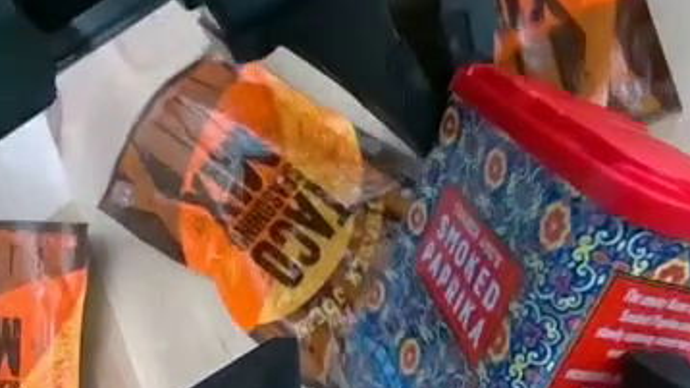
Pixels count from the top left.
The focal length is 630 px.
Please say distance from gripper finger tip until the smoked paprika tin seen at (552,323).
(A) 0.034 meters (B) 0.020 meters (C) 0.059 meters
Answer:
(B) 0.020 meters
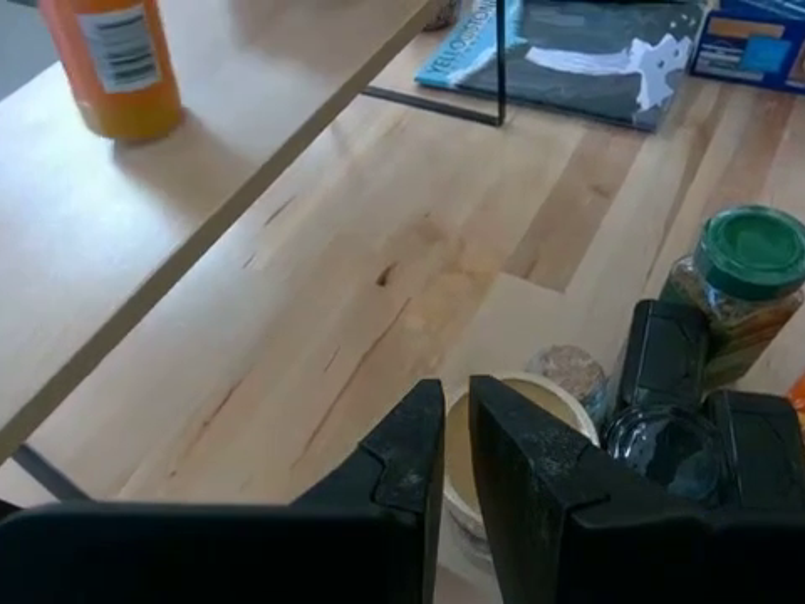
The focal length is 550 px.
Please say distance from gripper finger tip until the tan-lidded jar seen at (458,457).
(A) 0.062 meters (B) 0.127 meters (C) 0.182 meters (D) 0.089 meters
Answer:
(D) 0.089 meters
